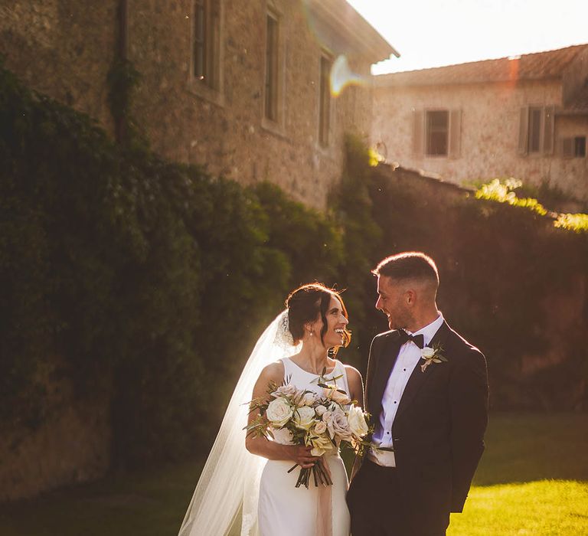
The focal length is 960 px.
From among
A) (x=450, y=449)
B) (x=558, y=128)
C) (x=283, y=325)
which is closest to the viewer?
(x=450, y=449)

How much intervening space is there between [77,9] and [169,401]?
405 centimetres

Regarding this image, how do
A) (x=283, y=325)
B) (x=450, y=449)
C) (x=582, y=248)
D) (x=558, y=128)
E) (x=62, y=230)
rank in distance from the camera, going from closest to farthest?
(x=450, y=449), (x=283, y=325), (x=62, y=230), (x=582, y=248), (x=558, y=128)

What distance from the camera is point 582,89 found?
26.5 m

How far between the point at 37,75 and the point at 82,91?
737 millimetres

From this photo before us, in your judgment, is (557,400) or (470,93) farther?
(470,93)

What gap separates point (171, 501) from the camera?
28.8 ft

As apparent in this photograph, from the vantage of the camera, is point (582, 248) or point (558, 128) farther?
point (558, 128)

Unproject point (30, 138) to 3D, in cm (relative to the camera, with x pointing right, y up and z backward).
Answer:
(-220, 108, -802)

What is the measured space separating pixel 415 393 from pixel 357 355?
33.6ft

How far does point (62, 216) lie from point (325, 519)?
4.43 m

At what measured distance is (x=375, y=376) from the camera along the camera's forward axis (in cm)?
490

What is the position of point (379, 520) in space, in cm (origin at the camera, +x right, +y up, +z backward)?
(41, -122, -464)

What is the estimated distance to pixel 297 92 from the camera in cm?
1522

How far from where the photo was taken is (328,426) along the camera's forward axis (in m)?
4.79

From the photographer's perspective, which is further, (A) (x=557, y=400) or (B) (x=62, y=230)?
(A) (x=557, y=400)

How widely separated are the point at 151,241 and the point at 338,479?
4.61 m

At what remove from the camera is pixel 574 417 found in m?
16.3

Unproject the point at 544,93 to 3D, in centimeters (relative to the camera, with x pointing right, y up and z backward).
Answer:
(699, 487, -2675)

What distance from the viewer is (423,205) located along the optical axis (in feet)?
57.2

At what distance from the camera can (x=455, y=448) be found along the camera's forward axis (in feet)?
14.8

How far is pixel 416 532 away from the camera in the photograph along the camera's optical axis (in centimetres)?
448

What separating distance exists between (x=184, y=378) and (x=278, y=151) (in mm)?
5294
